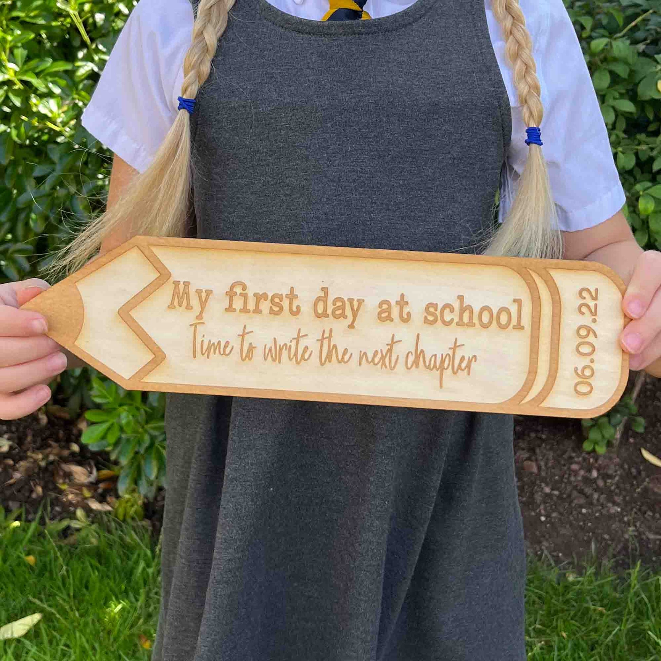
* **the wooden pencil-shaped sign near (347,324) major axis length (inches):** 12.6
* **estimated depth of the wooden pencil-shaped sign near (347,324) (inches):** 21.7
